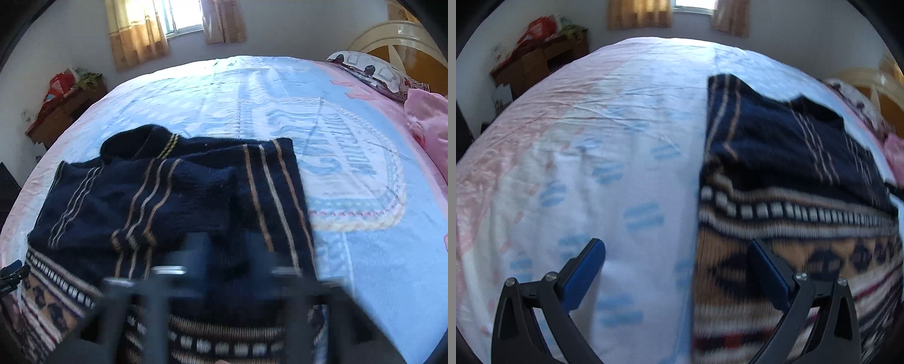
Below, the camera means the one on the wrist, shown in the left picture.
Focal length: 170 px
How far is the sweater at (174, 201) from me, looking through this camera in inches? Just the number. 6.4
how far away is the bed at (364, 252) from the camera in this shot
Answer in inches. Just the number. 4.7
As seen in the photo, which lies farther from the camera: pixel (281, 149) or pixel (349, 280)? pixel (281, 149)
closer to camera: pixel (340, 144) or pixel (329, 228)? pixel (329, 228)
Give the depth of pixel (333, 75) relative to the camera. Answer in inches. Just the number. 18.6
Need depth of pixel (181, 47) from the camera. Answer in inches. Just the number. 53.8
